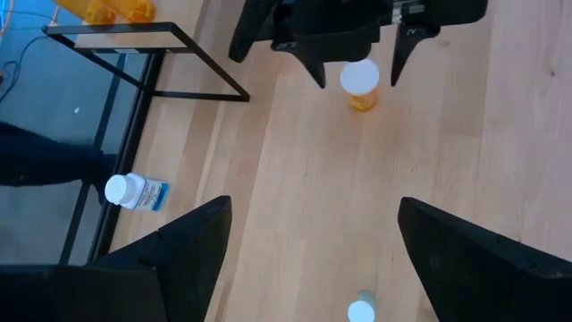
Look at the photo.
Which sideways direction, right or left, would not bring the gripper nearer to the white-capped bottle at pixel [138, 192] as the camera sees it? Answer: Right.
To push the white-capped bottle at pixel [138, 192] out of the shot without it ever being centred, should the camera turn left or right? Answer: Right.
